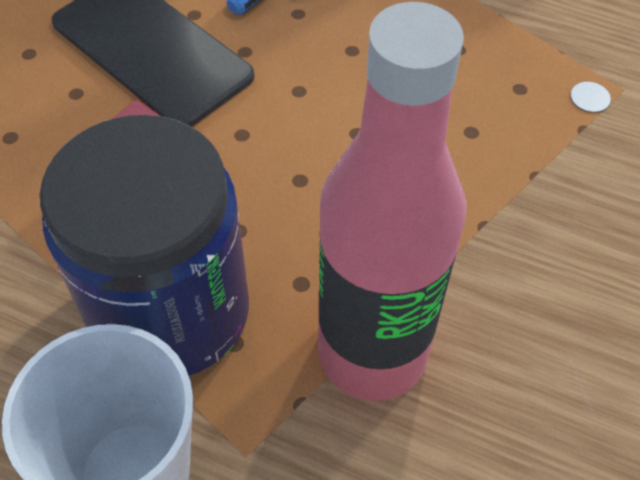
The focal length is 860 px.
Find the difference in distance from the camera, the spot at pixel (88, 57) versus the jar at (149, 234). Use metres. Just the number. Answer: 0.221
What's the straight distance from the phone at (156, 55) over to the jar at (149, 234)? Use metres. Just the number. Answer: 0.246
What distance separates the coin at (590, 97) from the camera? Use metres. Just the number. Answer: 0.568
